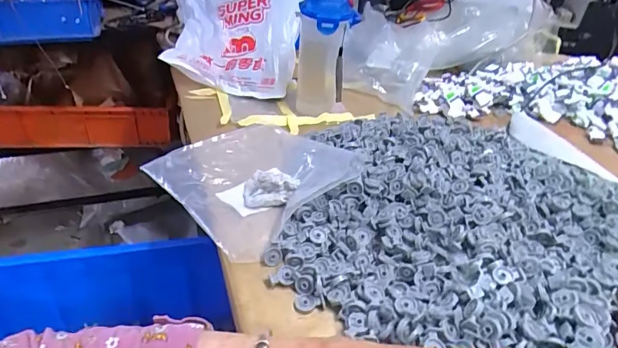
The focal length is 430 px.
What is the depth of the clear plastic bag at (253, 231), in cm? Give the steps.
Edge pixels: (229, 257), (352, 151)
Actual size ~ 20.8 cm
Apparent size = sqrt((352 - 229)**2 + (257 - 151)**2) = 162 px
Depth = focal length * actual size / apparent size = 430 * 20.8 / 162 = 55.2 cm
